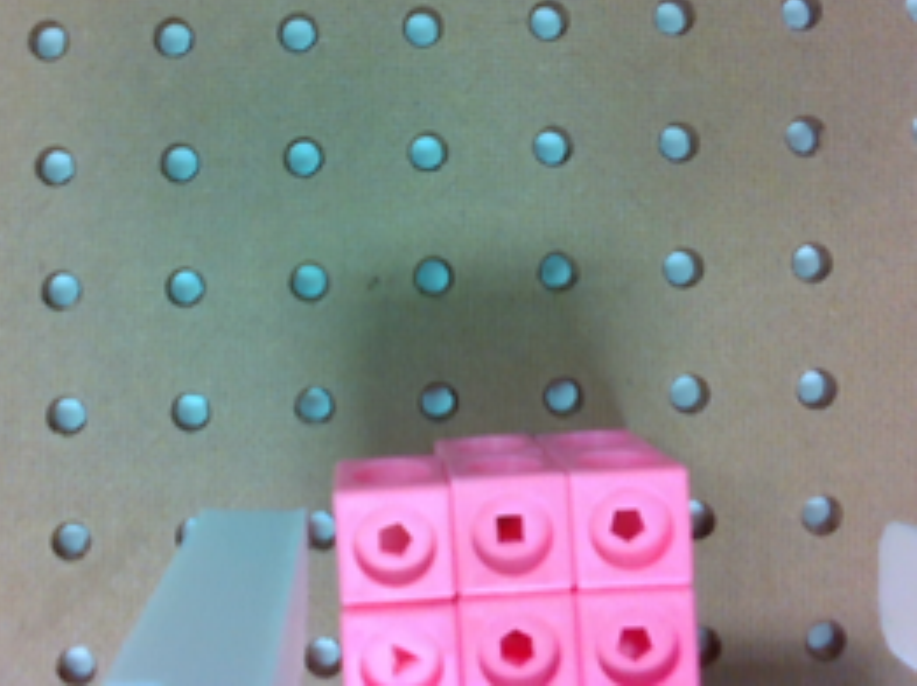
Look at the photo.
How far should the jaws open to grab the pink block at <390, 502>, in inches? 0.7
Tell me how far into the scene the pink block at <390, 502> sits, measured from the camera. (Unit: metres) 0.174
